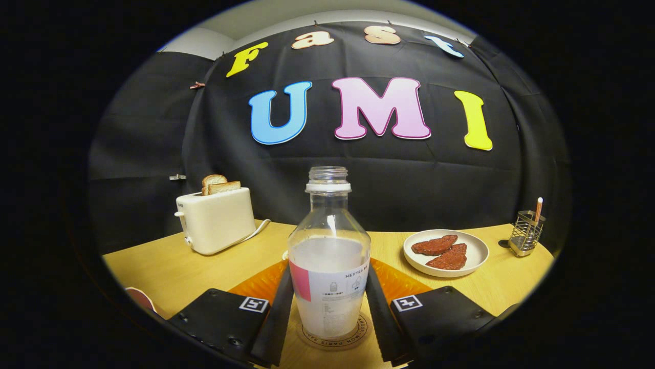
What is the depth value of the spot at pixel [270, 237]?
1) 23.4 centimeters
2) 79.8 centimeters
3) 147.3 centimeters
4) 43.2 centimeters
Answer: 4
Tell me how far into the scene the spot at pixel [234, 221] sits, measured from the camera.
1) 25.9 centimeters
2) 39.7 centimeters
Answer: 2
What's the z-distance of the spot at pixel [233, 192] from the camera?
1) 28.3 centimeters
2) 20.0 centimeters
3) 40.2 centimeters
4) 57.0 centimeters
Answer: 3
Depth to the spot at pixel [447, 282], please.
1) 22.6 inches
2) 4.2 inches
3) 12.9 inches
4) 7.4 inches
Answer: 4
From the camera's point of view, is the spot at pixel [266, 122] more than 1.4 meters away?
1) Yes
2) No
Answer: 2
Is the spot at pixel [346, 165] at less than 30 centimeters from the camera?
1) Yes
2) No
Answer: 2
